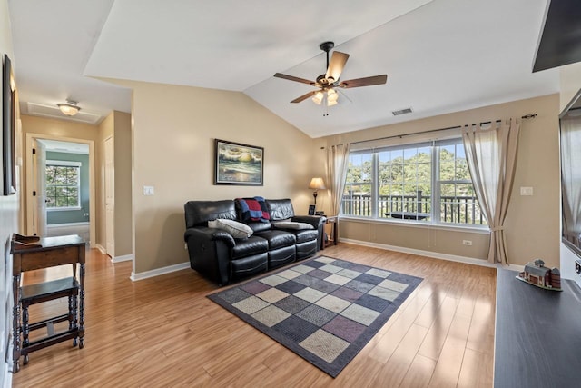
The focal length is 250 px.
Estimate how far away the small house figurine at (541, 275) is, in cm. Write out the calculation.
Endpoints: (519, 273), (561, 290)
Actual size ≈ 29.1 cm
Size in pixels = √((561 - 519)² + (290 - 273)²) = 45 px
Distance = focal length · actual size / size in pixels = 250 · 29.1 / 45 = 161.7 cm
